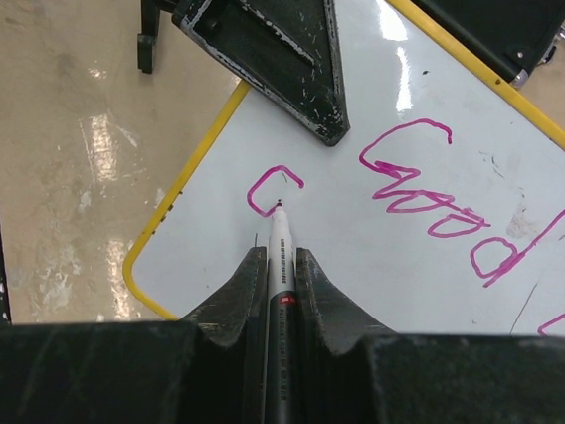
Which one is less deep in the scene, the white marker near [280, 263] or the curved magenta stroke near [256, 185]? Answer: the white marker
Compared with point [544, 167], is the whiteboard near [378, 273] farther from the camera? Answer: yes
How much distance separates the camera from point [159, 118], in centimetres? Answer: 37.3cm
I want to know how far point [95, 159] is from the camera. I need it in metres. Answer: 0.360m
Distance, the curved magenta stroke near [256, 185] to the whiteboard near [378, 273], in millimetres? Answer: 76mm
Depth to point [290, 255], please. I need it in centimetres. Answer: 13.9cm
